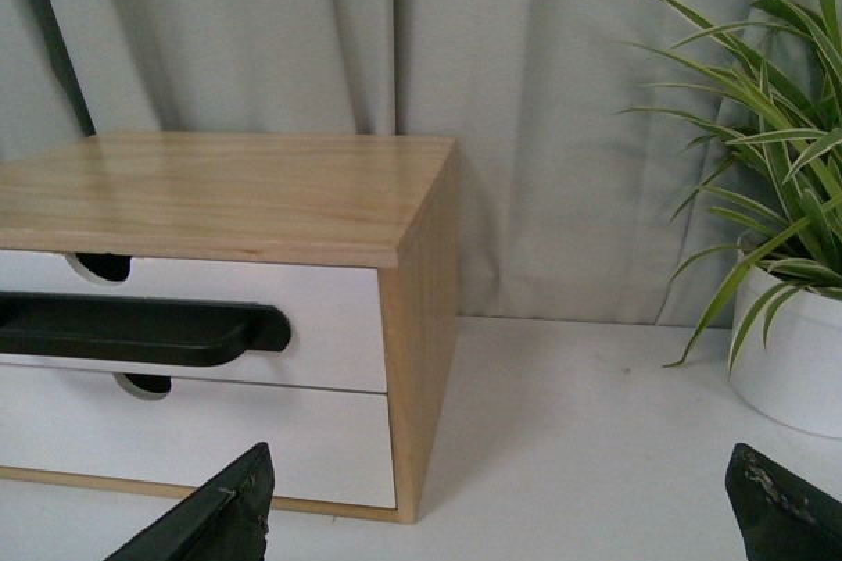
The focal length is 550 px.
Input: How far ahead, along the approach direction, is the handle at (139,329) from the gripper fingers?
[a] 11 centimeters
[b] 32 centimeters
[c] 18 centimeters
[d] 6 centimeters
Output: [c] 18 centimeters
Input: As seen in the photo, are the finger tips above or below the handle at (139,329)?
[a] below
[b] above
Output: [a] below
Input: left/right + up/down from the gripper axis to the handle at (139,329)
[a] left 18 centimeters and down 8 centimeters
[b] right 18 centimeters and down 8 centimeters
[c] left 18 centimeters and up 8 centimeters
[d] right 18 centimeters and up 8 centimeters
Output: [a] left 18 centimeters and down 8 centimeters
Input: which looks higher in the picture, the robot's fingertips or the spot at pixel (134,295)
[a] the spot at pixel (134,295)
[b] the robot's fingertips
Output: [a] the spot at pixel (134,295)
